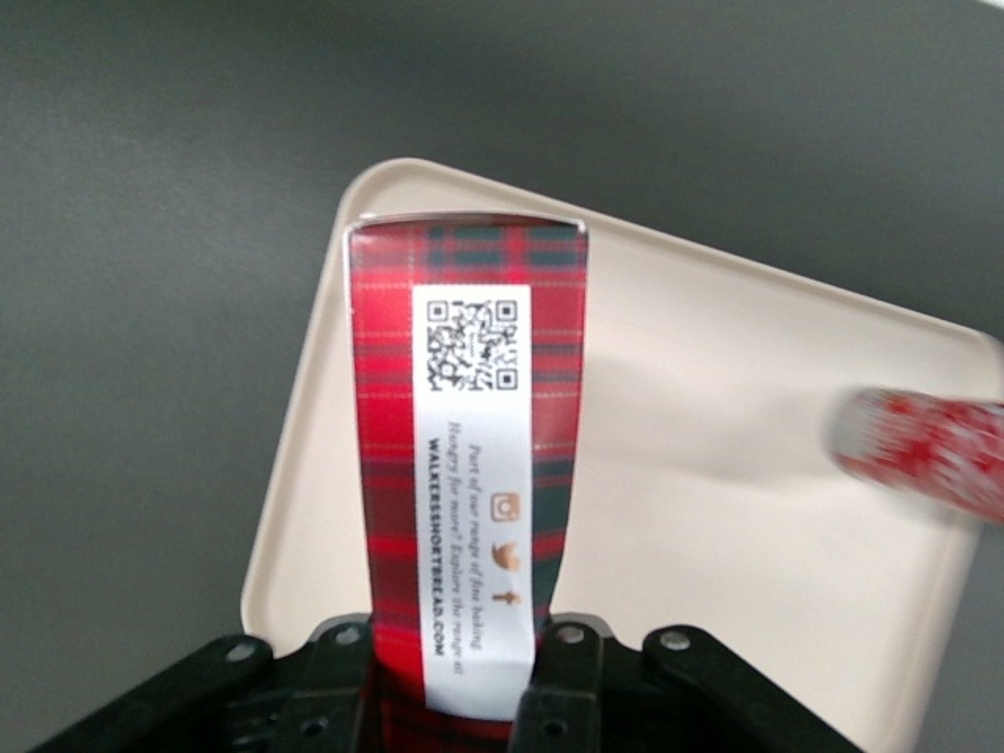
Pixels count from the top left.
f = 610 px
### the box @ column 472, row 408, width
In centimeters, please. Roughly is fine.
3 cm

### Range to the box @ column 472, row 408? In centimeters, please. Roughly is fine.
9 cm

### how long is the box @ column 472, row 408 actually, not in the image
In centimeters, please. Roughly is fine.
8 cm

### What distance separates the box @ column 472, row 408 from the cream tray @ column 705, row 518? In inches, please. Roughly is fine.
11 in

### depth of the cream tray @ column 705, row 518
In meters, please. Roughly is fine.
0.34 m

